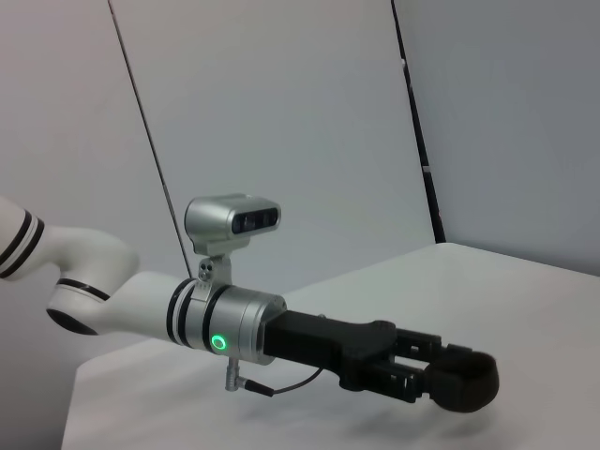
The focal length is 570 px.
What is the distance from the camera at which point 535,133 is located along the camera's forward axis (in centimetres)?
65.7

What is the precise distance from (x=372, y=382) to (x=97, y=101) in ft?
1.740

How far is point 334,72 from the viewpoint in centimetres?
85.0

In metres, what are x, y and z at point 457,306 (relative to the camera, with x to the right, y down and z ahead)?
(0.170, 0.089, 0.638)

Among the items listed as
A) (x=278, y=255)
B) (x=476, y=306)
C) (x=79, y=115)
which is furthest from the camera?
(x=278, y=255)

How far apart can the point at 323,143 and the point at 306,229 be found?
0.132 metres

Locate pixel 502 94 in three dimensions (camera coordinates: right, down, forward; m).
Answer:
(0.237, -0.160, 0.692)

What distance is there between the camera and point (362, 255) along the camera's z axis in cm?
89.8

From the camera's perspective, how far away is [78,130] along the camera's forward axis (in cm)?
73.5

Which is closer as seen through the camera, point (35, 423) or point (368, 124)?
point (35, 423)

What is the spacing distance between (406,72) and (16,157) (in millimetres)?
573

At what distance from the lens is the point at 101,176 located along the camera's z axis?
754 mm

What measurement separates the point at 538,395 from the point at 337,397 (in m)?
0.164

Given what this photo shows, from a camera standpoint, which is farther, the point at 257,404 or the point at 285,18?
the point at 285,18

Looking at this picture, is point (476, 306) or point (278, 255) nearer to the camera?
point (476, 306)

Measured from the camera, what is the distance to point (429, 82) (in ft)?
2.769

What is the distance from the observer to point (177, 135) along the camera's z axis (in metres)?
0.777

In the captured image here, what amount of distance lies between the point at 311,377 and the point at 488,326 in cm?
18.2

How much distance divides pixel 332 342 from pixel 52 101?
0.509 metres

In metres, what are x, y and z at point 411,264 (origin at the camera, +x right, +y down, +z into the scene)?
(0.157, 0.058, 0.854)

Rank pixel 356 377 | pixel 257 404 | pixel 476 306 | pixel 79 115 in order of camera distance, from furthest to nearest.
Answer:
pixel 79 115
pixel 476 306
pixel 257 404
pixel 356 377

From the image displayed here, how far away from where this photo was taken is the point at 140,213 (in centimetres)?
77.6

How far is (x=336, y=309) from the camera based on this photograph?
728mm
